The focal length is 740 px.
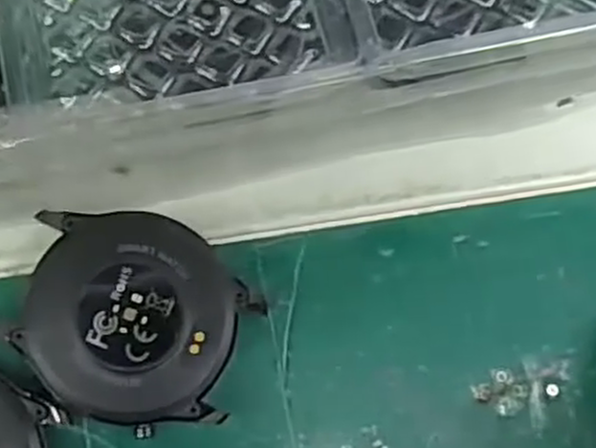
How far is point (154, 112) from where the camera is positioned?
0.16 meters

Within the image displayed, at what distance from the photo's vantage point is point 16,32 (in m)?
0.16

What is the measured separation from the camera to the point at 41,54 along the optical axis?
15.7 centimetres

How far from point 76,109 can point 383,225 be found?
75mm

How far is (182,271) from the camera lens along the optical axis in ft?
0.52

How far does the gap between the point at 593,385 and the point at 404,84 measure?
0.08m

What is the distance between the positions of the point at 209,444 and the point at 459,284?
0.07 metres

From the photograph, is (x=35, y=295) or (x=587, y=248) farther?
(x=587, y=248)

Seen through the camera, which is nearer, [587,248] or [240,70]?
[240,70]

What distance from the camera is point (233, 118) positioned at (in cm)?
16.4

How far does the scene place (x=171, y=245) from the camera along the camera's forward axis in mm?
159

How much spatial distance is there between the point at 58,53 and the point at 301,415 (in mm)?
97

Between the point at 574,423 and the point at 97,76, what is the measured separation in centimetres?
13.1

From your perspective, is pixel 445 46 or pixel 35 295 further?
pixel 445 46

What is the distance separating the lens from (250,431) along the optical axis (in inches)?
6.42

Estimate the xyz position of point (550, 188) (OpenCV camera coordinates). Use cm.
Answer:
(6.0, -0.8, 19.0)

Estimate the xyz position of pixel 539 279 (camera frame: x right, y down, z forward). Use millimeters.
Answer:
(55, 13, 182)

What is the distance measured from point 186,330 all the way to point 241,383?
0.02m

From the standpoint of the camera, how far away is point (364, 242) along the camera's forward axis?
0.18 m

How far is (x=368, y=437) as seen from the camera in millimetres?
169

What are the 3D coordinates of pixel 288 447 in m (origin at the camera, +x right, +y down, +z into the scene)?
(-0.002, 0.050, 0.165)
